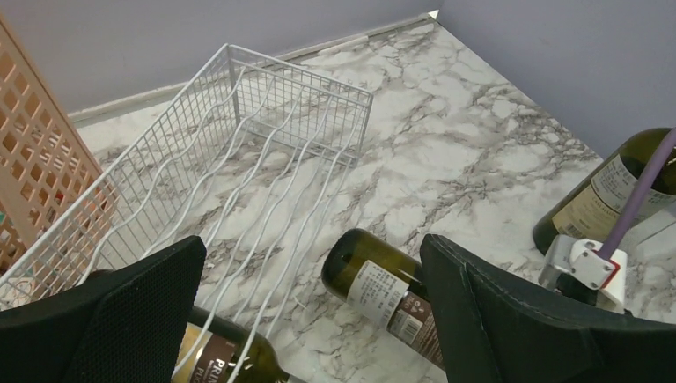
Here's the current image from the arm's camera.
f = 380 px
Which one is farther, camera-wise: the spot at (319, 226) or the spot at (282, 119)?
spot at (282, 119)
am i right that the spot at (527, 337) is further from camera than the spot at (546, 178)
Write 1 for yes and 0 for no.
0
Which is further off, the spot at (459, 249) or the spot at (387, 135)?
spot at (387, 135)
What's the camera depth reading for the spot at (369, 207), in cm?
54
